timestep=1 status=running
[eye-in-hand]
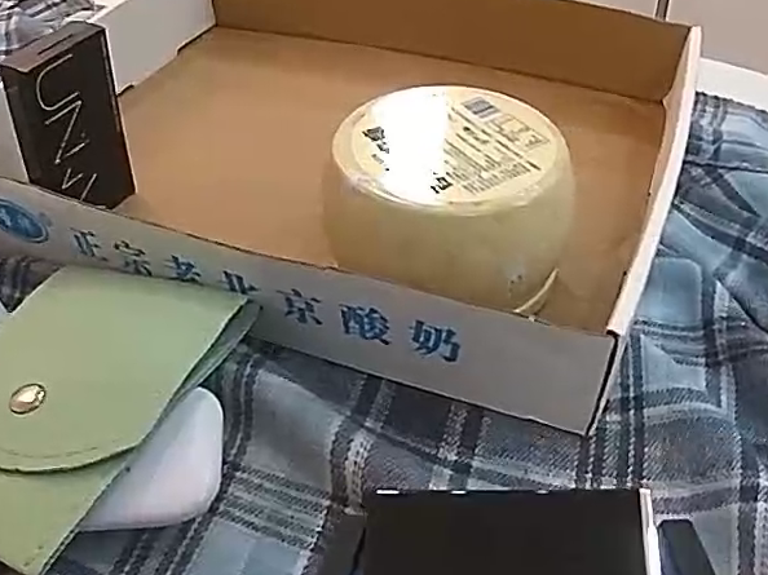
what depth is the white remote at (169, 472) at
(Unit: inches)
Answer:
6.4 inches.
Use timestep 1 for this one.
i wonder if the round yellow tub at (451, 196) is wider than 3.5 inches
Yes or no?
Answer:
No.
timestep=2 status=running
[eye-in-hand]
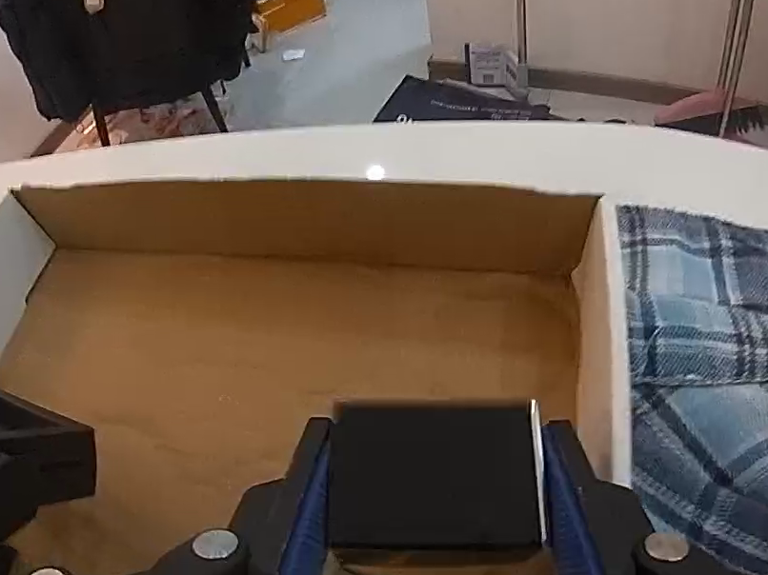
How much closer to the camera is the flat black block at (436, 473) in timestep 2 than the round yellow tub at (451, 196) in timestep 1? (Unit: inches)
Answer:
3.7 inches.
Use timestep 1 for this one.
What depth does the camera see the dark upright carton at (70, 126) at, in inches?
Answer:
8.9 inches.
